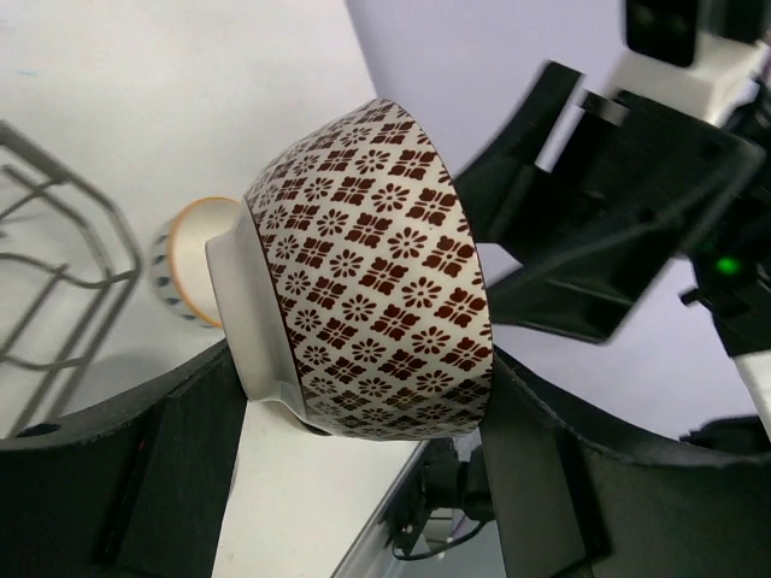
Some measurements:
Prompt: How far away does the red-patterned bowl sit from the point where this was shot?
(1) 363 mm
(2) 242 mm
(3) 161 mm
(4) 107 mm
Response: (4) 107 mm

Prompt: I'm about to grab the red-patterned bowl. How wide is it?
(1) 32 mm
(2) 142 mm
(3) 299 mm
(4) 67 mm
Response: (4) 67 mm

